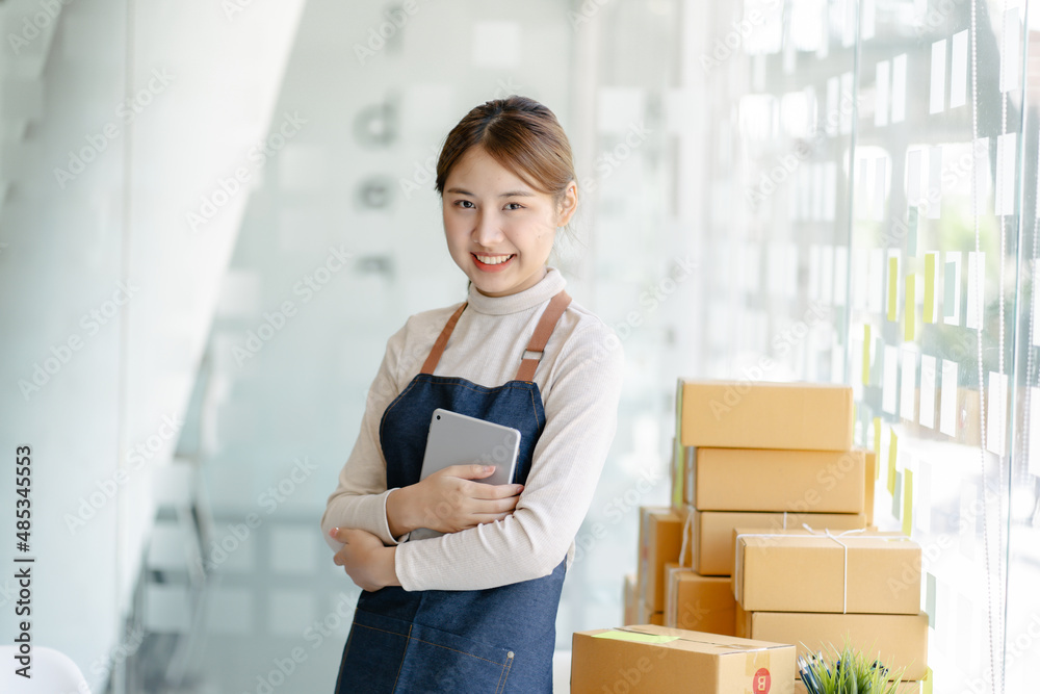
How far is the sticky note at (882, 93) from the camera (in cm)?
354.1
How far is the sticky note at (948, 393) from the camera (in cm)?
322.9
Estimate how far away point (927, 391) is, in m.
3.300
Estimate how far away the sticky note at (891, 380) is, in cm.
345.8
